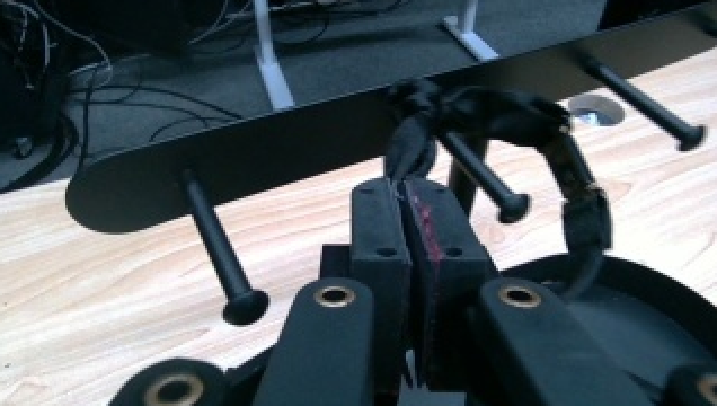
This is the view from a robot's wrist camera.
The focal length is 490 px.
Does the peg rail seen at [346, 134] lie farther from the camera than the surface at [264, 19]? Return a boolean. false
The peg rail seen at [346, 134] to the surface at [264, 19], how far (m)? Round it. 1.56 m
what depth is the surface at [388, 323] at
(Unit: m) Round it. 0.08 m
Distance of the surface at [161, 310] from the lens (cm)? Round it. 31 cm
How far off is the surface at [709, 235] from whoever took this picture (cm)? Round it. 35 cm
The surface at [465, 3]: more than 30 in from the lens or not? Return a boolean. true
